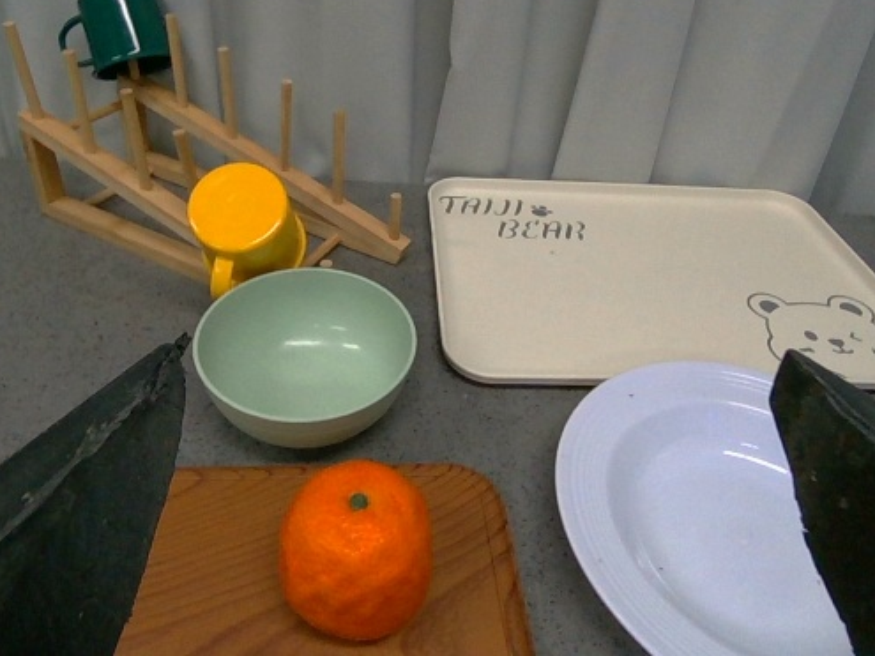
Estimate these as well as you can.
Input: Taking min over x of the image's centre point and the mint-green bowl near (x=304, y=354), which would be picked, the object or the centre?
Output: The object
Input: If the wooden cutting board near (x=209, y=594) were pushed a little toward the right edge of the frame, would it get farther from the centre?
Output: No
